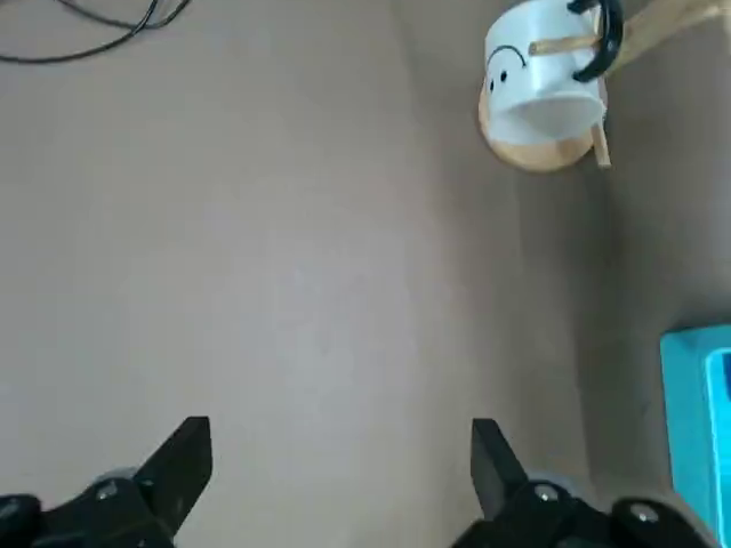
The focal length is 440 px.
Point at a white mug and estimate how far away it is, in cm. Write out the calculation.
Position in the image: (541, 99)
Edge pixels: (486, 72), (602, 72)
Size in pixels = 602 - 486 = 116 px
Physical size ≈ 9.2 cm
Distance from the camera = focal length * physical size / size in pixels = 440 * 9.2 / 116 = 34.9 cm
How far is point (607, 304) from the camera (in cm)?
56.5
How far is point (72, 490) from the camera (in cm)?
64.1
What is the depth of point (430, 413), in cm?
59.8
